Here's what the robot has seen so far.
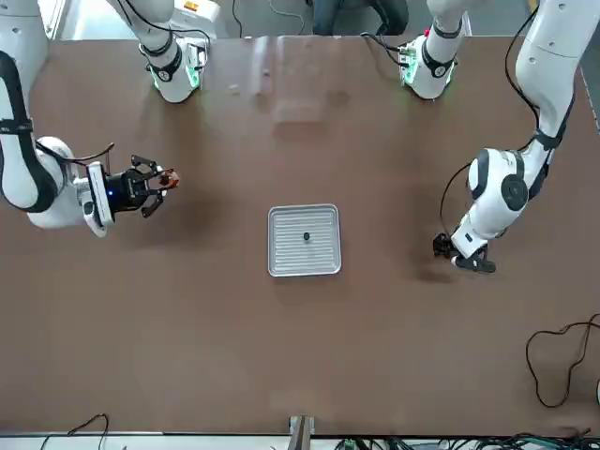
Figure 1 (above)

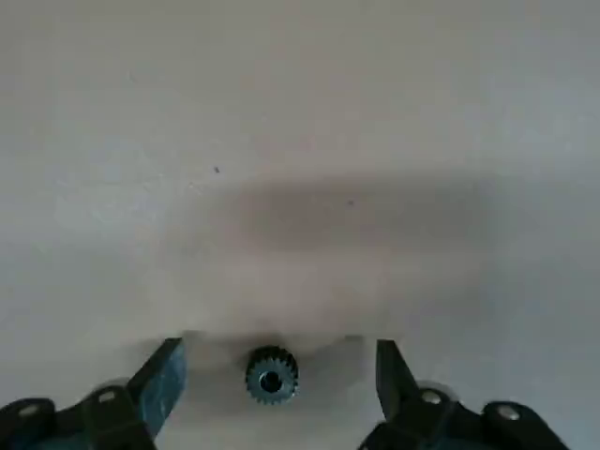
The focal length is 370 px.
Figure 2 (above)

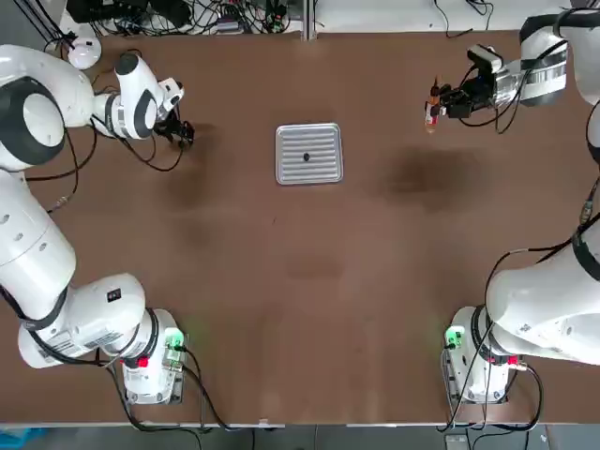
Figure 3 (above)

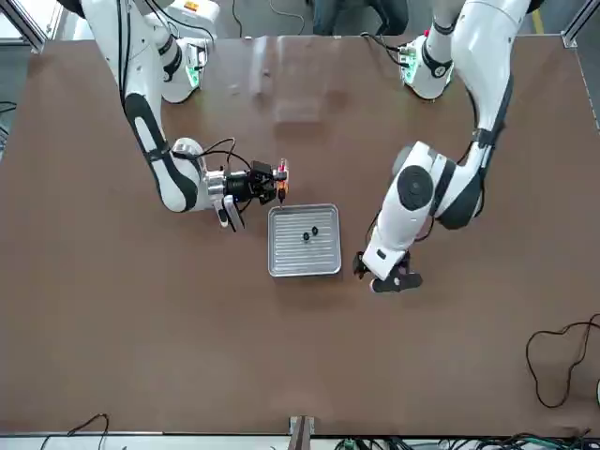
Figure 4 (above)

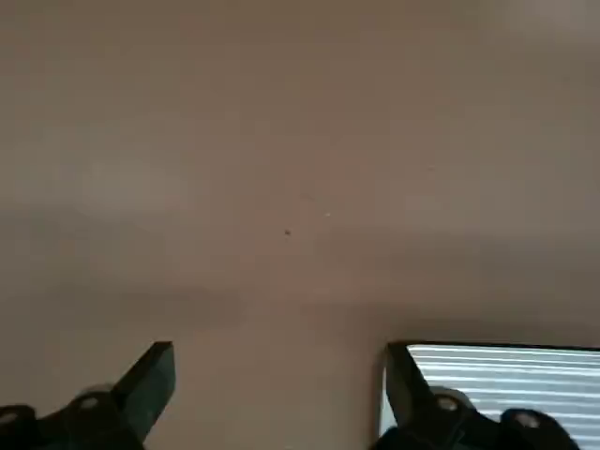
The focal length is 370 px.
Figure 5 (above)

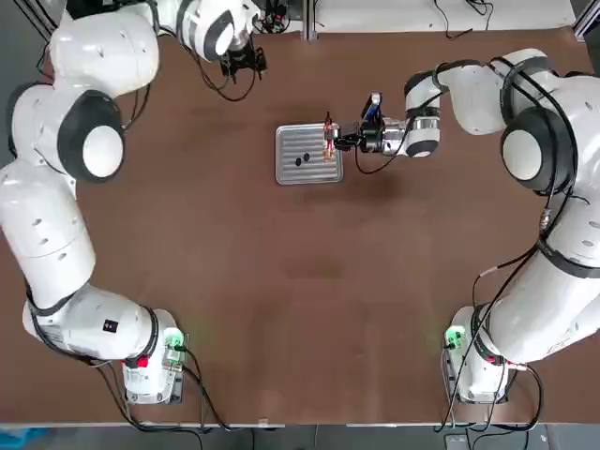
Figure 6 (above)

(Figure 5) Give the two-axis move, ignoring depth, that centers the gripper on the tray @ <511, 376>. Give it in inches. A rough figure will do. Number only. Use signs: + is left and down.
[-8, 4]

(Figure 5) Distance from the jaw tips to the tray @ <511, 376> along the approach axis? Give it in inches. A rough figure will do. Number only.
6

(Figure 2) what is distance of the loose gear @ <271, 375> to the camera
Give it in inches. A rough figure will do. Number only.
6

